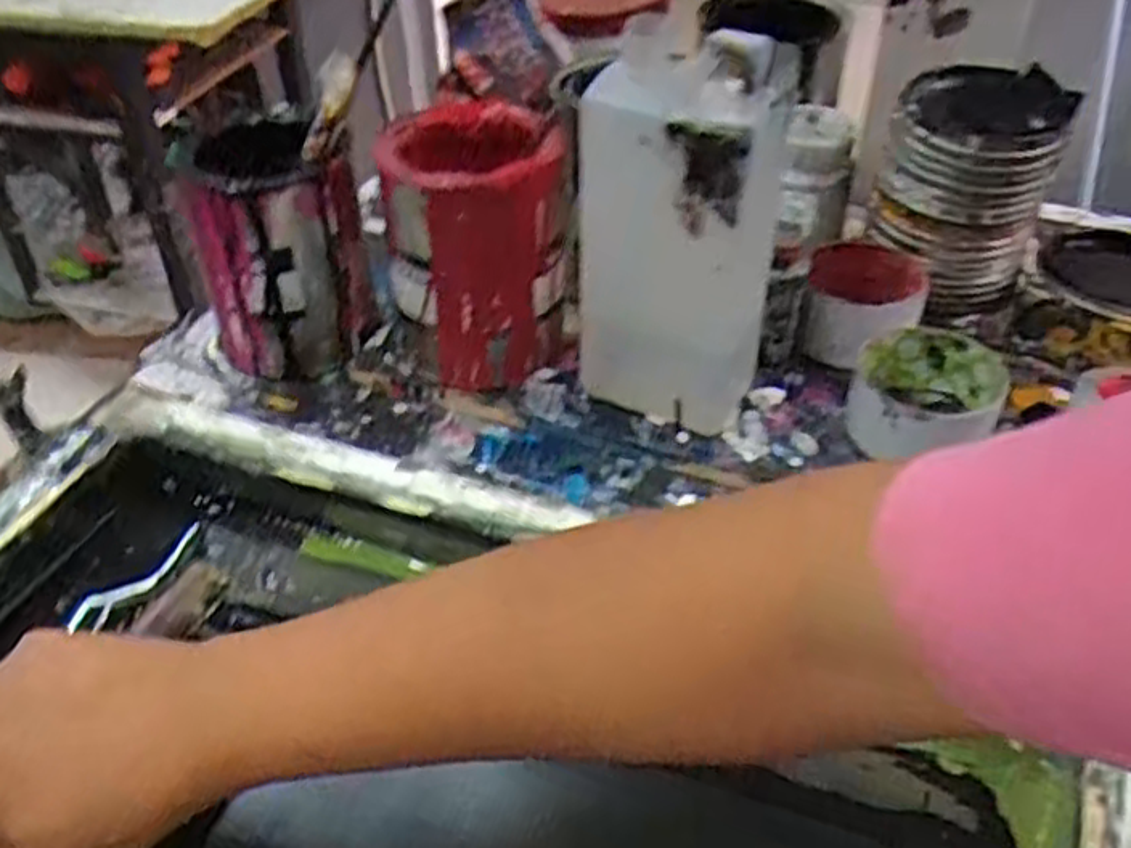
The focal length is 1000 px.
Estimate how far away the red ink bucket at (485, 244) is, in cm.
61.8
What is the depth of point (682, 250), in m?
0.521
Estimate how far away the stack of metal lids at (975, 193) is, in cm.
65.2
